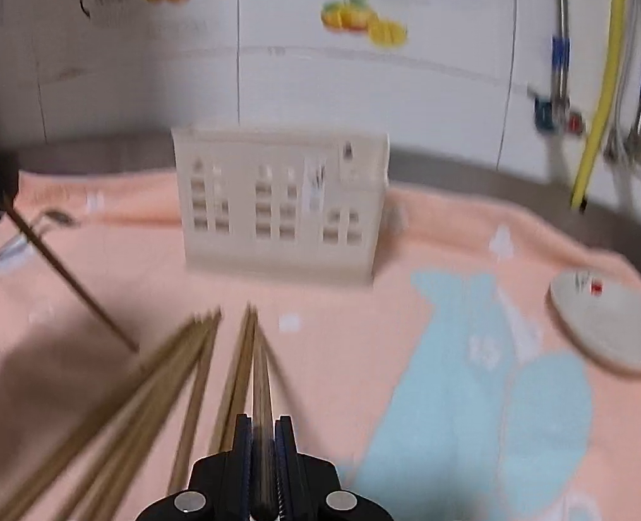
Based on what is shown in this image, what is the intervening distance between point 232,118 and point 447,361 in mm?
378

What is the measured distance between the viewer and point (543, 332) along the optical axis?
0.352 metres

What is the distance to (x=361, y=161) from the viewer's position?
373 millimetres

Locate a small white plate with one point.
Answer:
(613, 323)

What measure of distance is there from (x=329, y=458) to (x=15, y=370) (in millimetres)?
251

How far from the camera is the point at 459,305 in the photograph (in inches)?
14.85

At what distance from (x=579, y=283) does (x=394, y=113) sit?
30.5cm

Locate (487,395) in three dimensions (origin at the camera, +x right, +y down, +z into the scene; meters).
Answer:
(0.133, 0.097, 0.268)

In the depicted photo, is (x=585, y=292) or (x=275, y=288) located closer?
(x=275, y=288)

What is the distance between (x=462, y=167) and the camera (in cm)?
44.7

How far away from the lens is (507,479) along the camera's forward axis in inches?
7.94

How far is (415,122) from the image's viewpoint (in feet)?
1.467

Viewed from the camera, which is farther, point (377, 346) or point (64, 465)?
point (377, 346)

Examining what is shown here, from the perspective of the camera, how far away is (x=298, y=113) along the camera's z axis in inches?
18.09

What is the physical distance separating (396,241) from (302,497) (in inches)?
16.73

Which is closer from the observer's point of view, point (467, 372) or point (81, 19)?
point (467, 372)

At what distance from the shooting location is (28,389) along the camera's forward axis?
215 millimetres

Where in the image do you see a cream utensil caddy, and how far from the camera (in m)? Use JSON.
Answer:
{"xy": [281, 203], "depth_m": 0.340}

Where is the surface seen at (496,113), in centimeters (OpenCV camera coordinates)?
(22.1, -18.8, 42.5)
